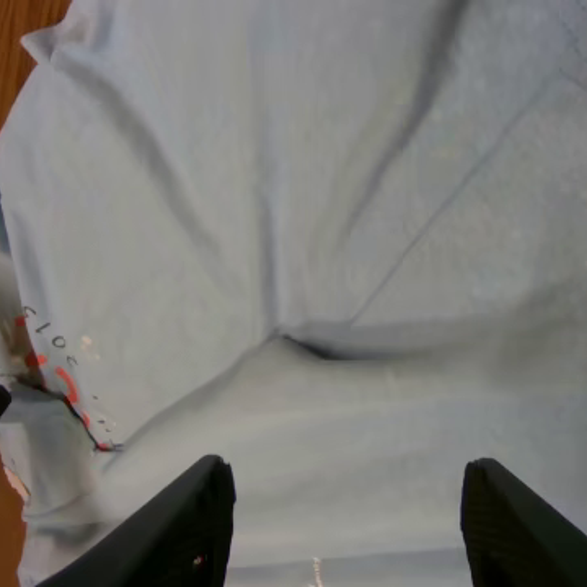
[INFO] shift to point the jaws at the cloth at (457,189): 0.038 m to the right; 0.026 m up.
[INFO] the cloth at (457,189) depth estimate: 0.185 m.
